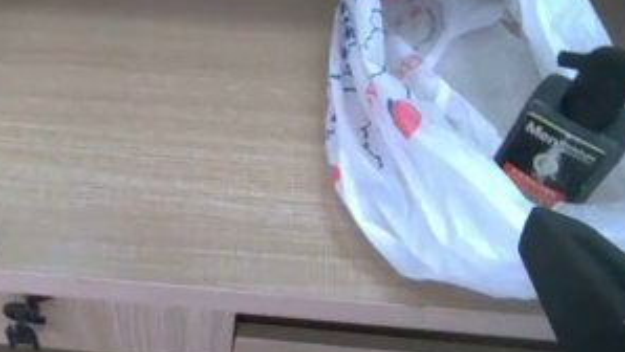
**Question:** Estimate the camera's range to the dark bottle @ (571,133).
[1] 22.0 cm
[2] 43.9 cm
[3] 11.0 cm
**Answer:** [2] 43.9 cm

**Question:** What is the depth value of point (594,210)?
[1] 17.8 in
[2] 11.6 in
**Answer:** [1] 17.8 in

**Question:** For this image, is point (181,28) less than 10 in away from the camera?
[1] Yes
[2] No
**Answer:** [2] No

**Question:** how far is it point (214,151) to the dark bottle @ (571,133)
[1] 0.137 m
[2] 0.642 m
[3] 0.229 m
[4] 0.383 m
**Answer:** [3] 0.229 m

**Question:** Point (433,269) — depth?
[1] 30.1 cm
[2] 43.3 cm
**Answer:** [2] 43.3 cm

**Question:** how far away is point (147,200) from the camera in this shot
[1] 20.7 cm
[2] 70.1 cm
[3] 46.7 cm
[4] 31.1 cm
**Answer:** [3] 46.7 cm

